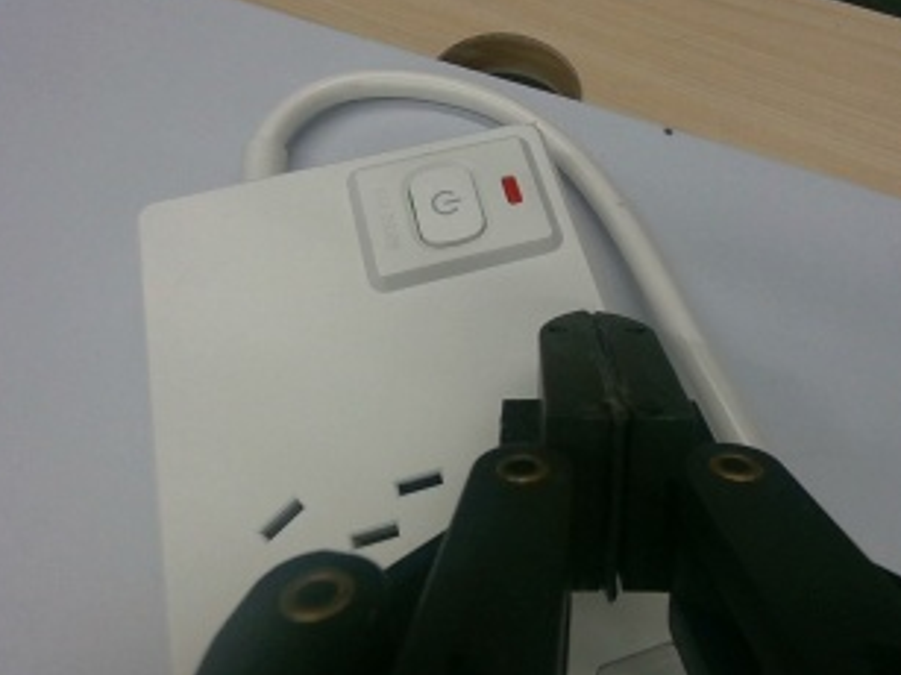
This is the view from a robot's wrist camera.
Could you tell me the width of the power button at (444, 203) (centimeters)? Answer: 1.3 cm
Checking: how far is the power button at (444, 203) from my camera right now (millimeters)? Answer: 128 mm
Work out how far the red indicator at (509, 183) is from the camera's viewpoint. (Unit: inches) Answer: 5.2 in
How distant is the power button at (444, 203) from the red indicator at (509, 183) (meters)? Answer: 0.014 m
